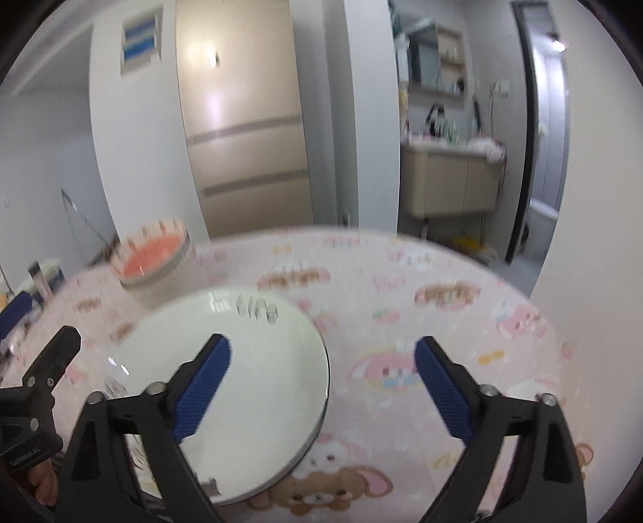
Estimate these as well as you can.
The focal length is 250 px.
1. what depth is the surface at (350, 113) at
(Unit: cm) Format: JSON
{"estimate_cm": 104}
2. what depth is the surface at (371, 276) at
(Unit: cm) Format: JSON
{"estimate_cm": 33}
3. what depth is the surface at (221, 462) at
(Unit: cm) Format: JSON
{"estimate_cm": 13}
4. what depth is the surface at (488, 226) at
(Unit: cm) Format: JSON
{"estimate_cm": 167}
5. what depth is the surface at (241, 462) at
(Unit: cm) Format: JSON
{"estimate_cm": 13}
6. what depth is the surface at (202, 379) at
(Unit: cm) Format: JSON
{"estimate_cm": 8}
